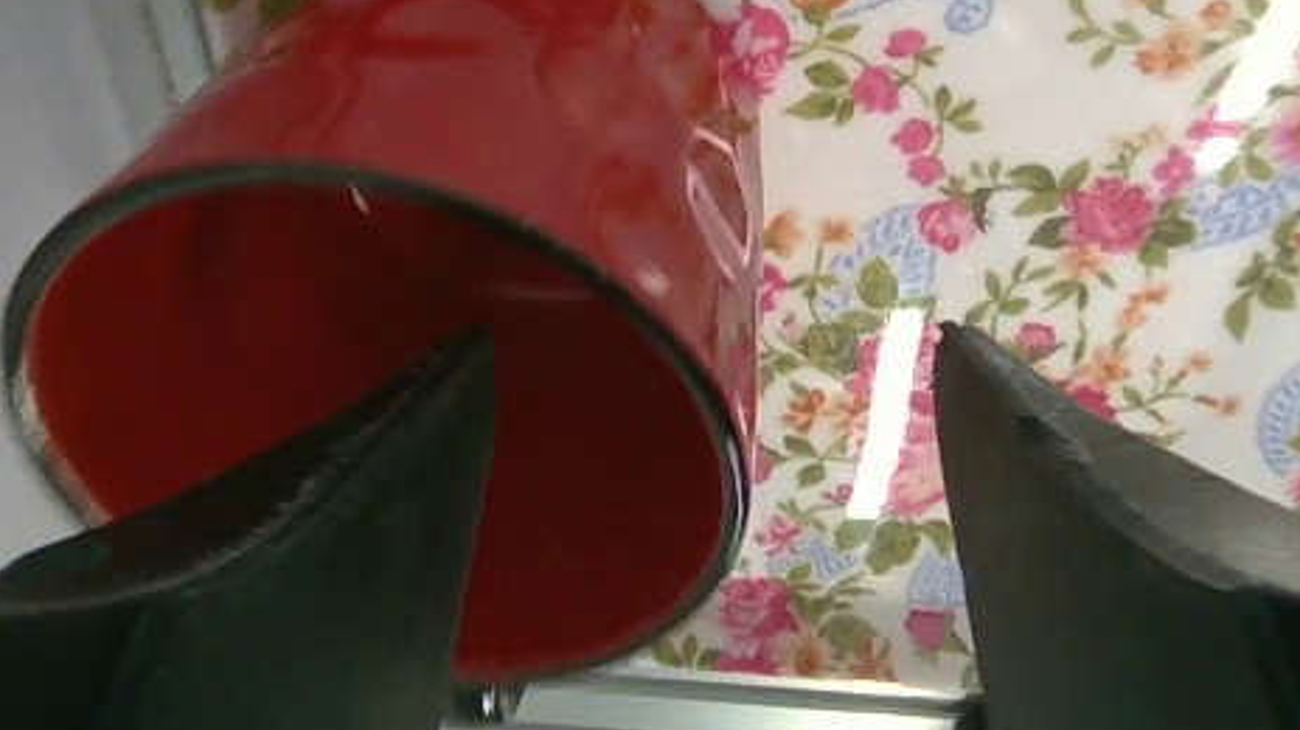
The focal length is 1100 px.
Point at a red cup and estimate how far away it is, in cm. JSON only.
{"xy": [489, 133], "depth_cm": 11.4}
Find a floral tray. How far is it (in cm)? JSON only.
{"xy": [1234, 127], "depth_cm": 19.1}
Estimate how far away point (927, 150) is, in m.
0.20
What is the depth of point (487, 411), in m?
0.14
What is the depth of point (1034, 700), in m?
0.10
